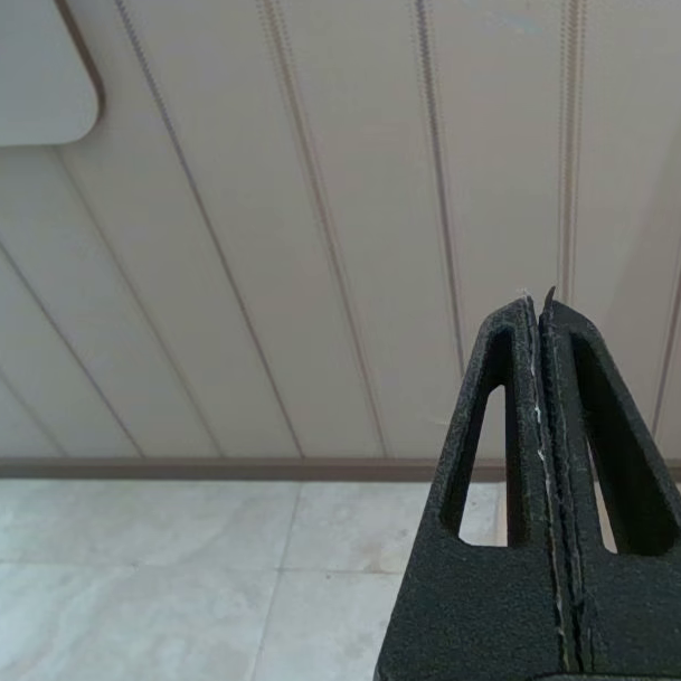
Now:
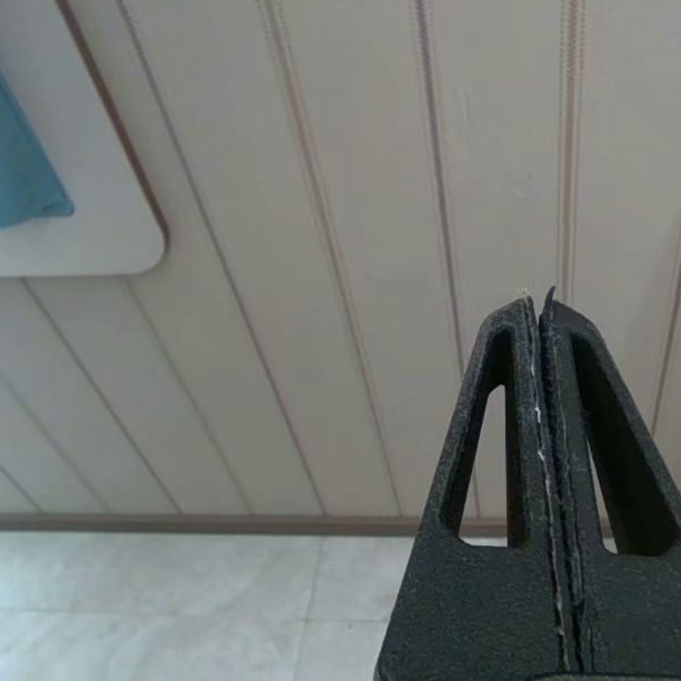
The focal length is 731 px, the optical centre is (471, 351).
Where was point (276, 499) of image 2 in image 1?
[247, 437]
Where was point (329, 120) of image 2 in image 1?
out of view
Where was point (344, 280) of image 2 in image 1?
[313, 151]
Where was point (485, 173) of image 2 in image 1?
[476, 1]
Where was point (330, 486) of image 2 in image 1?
[306, 421]
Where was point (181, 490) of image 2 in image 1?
[141, 427]
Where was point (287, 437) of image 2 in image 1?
[256, 360]
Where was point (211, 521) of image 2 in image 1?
[177, 465]
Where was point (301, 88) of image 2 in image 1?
out of view
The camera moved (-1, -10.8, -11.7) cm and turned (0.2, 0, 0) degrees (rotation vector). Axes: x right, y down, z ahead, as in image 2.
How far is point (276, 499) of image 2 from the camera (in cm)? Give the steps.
In image 1: (247, 437)
Lens distortion: small
With the camera's turn undone = (247, 437) rotated by (-0.2, 0, 0) degrees = (247, 440)
Shift in y = 440 - 499 = -59 px
Pixels from centre = 440 - 351 = 89 px
Depth = (focal length * move down - pixels from centre * move ahead) / shift = (731 * (-10.8) - 89 * (-11.7)) / (-59) = (-7894.8 - (-1041.3)) / (-59) = -6853.5 / (-59) = 116.2 cm
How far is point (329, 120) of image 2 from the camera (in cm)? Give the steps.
In image 1: out of view, so can't triangulate
Estimated depth: about 66.1 cm
